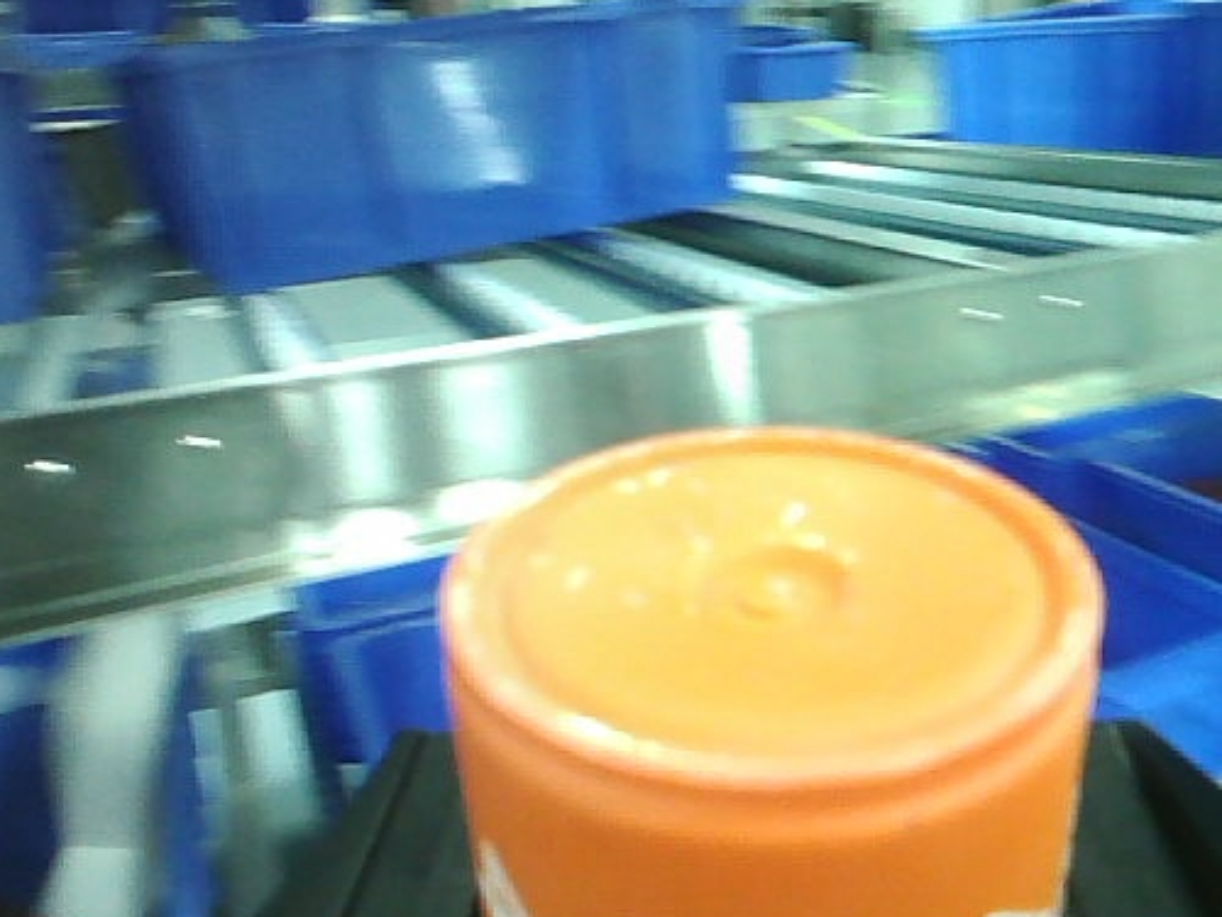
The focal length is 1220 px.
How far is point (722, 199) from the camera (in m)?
1.091
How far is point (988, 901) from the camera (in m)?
0.078
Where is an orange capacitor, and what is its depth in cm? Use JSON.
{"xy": [771, 739], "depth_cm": 7.4}
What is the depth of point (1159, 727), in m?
1.085
